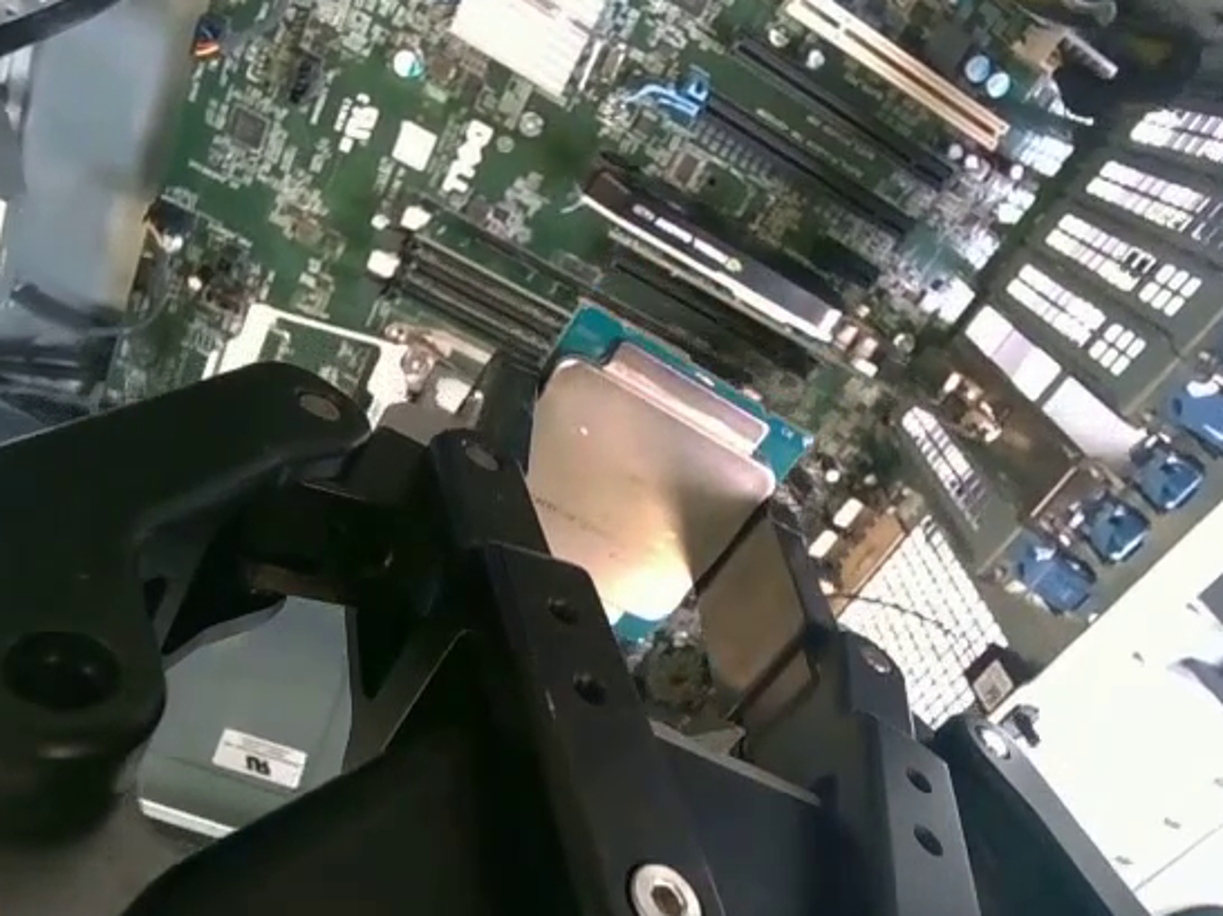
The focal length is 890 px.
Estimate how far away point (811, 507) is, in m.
0.383
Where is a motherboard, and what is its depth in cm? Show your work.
Pixel: (771, 164)
Edge pixels: (175, 149), (1011, 227)
Size in pixels = sqrt((1011 - 175)^2 + (227 - 149)^2) = 840 px
True size ≈ 30.5 cm
Distance from the camera = focal length * true size / size in pixels = 890 * 30.5 / 840 = 32.3 cm
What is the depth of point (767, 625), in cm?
13.1
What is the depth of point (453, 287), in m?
0.333
